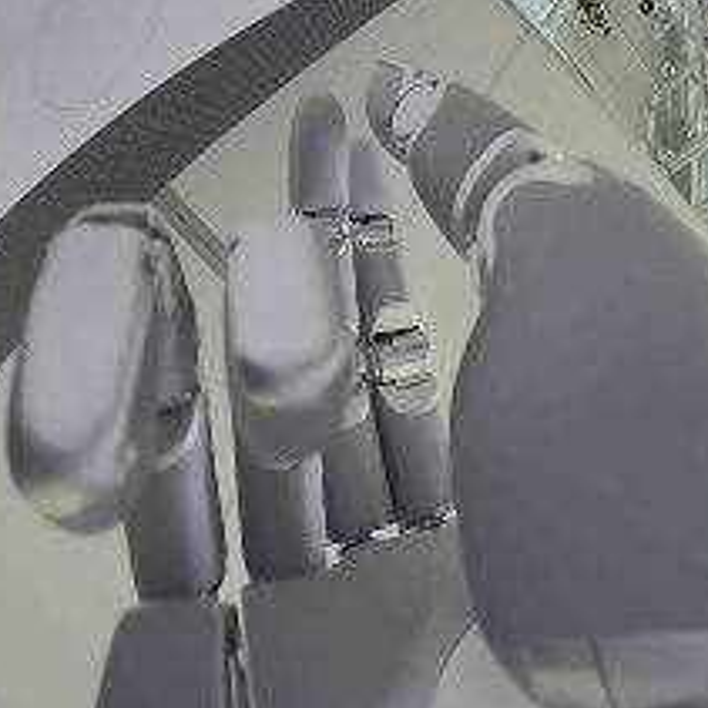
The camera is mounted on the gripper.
- Quick one: how much further out is the spot at pixel (x=468, y=15) than the spot at pixel (x=196, y=65)? Roughly is fine.
- 0.70 meters.
- Find the depth of the spot at pixel (x=293, y=15). Roughly is fine.
- 0.32 meters.
- So how far away from us is the spot at pixel (x=551, y=105) in this picture? Roughly is fine.
- 0.98 meters.
- How far off is the spot at pixel (x=585, y=125) from whoever took this picture? Roughly is fine.
- 0.99 meters.
- What's the length of the vector from the spot at pixel (x=551, y=105) to the spot at pixel (x=585, y=125)? Roughly is fine.
- 0.11 meters.
